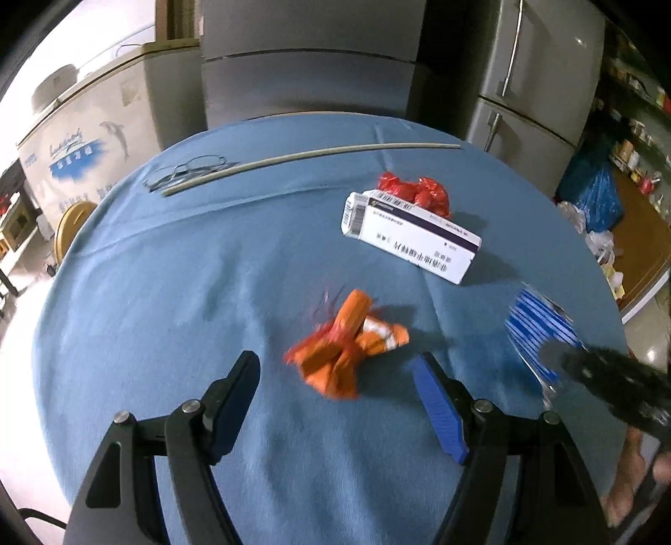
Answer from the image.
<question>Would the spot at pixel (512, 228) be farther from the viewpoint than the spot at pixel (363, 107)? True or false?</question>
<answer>false</answer>
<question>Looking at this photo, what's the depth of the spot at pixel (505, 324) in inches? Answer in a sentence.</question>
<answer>In this image, the depth of the spot at pixel (505, 324) is roughly 7.6 inches.</answer>
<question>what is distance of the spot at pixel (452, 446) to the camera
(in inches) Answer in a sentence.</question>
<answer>Looking through the camera, the spot at pixel (452, 446) is about 2.6 inches away.</answer>
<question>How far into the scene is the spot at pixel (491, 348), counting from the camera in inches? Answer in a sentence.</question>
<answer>The spot at pixel (491, 348) is at a depth of 7.1 inches.</answer>
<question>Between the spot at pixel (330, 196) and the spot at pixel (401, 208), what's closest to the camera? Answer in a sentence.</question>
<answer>Between the spot at pixel (401, 208) and the spot at pixel (330, 196), the nearer to the camera turns out to be the spot at pixel (401, 208).</answer>
